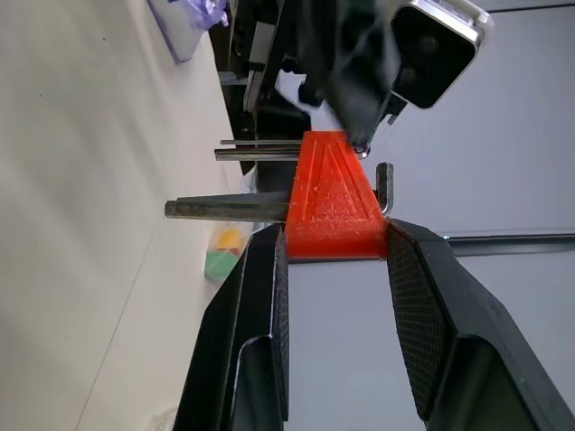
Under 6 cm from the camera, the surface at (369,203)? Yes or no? No.
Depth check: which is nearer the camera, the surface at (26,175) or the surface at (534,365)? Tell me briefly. Should be the surface at (534,365).
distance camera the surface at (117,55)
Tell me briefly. The depth is 33.4 cm.
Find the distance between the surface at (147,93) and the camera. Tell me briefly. About 39.8 cm from the camera.
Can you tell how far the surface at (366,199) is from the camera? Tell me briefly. The depth is 10.5 cm.
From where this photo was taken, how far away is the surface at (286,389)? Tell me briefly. Maybe 7.3 cm.
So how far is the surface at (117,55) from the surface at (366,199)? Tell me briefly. Best guess: 33.0 cm.
